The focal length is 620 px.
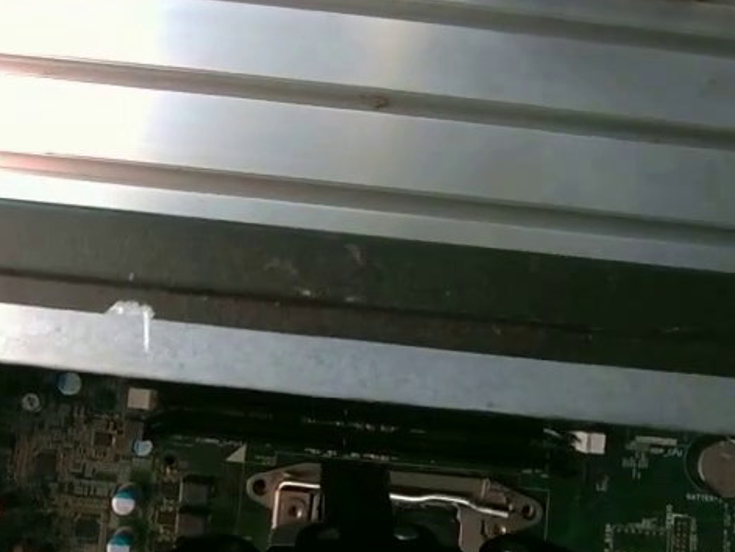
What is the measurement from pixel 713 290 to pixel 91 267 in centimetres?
7.1

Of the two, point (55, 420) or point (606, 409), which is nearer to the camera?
point (606, 409)

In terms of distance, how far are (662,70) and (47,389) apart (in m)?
0.269

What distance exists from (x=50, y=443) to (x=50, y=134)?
11.7 cm

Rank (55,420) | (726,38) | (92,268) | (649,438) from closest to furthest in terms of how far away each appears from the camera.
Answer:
(92,268) < (55,420) < (649,438) < (726,38)

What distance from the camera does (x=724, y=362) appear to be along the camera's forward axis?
75 mm

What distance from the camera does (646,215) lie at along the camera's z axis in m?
0.252

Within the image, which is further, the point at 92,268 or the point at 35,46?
the point at 35,46

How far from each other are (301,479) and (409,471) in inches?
1.47

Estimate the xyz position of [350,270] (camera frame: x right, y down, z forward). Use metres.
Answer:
(-0.002, -0.001, 0.070)

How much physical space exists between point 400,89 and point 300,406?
130 millimetres

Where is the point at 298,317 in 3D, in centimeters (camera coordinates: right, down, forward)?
(-0.8, 0.5, 7.0)

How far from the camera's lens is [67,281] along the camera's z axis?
0.067 metres

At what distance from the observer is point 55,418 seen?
0.680 ft

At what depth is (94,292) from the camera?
0.222 feet

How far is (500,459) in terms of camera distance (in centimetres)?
22.1

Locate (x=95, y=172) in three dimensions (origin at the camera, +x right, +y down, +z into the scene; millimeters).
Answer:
(-106, -40, 232)

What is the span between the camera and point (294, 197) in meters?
0.241

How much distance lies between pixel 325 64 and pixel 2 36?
130 millimetres

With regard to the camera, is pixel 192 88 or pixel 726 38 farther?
pixel 726 38

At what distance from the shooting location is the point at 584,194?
25.2 centimetres

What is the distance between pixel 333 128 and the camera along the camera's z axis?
0.803ft

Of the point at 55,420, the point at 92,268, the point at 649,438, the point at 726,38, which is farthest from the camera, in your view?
the point at 726,38
